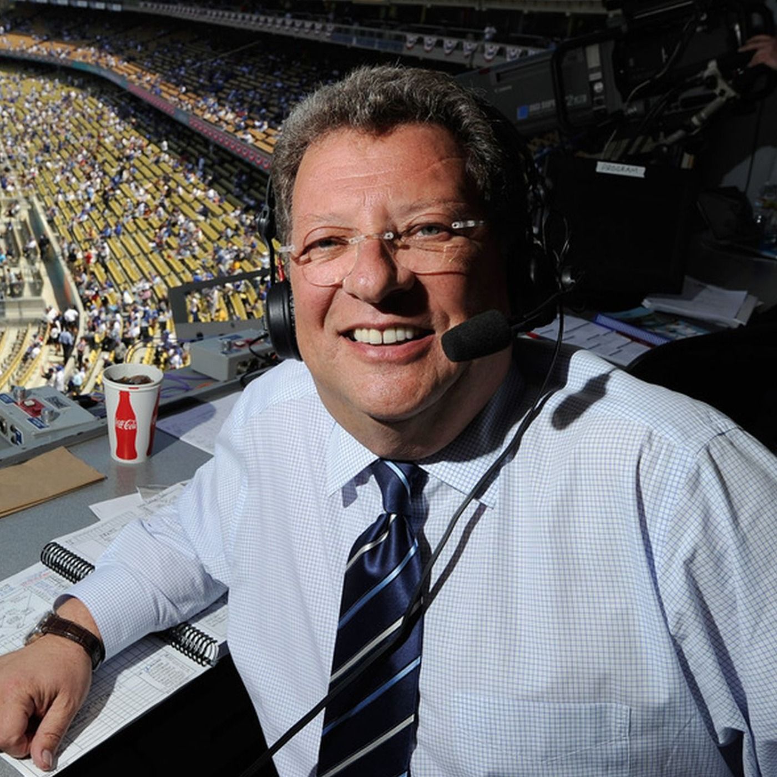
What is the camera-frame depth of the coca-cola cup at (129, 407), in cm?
106.7
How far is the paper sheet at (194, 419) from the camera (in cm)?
123.8
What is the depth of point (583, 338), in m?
1.67
